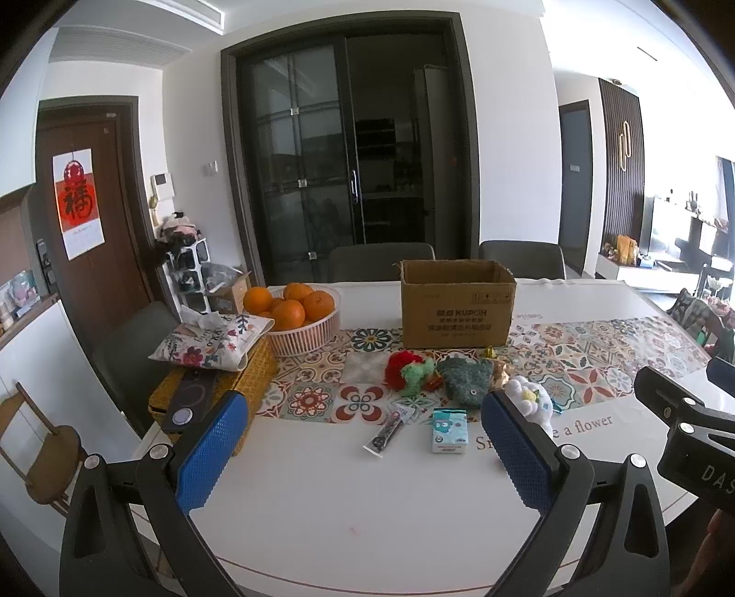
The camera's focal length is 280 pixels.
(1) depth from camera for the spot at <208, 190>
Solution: 1624 millimeters
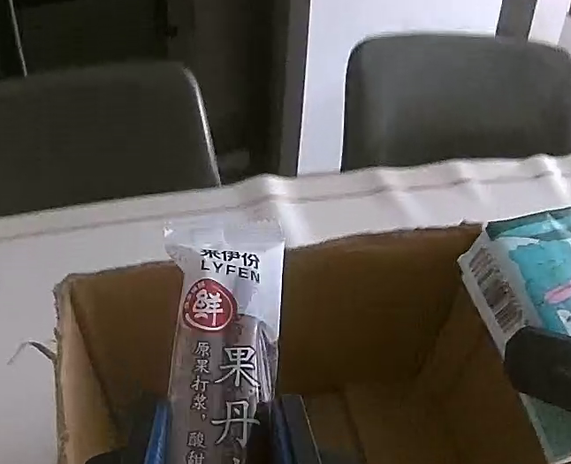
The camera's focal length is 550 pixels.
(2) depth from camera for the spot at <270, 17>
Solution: 1429 millimeters
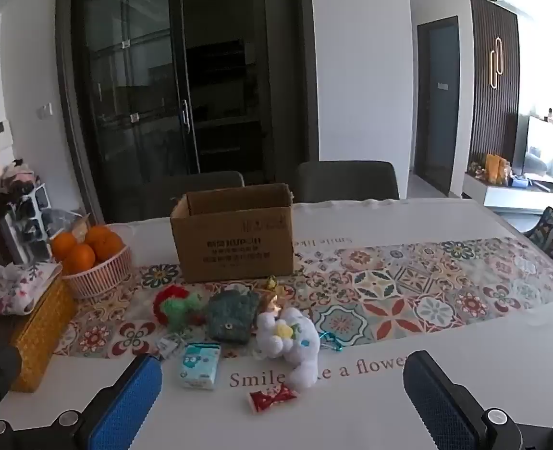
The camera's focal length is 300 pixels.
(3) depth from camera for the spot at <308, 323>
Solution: 410 millimeters
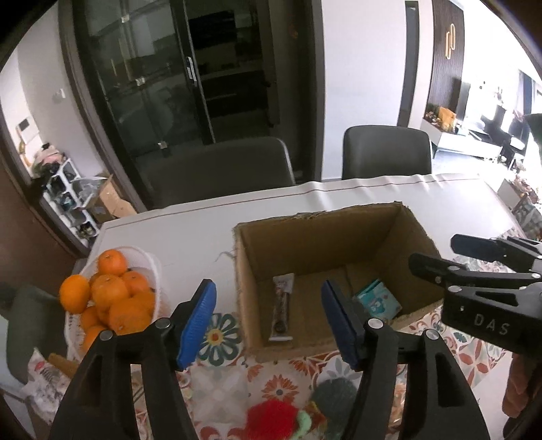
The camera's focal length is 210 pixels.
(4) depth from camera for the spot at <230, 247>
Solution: 416 millimeters
